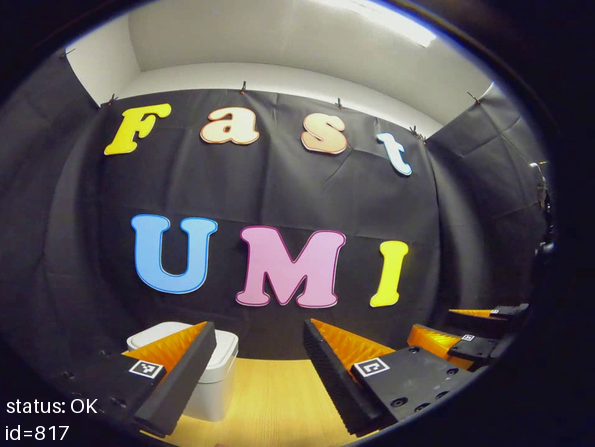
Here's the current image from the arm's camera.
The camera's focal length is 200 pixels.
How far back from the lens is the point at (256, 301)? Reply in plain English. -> The photo places the point at (256, 301) at a depth of 60.6 centimetres.
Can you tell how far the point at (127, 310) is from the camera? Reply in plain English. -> The estimated depth of the point at (127, 310) from the camera is 49.8 centimetres.
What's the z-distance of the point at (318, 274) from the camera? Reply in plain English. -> Looking through the camera, the point at (318, 274) is about 64.9 centimetres away.
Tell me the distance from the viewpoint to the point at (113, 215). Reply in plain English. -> Seen from the camera, the point at (113, 215) lies at a depth of 52.8 centimetres.
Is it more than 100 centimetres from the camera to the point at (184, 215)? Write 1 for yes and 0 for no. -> 0
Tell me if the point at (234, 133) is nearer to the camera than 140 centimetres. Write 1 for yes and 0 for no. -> 1
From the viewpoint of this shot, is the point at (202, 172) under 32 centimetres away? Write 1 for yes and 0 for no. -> 0
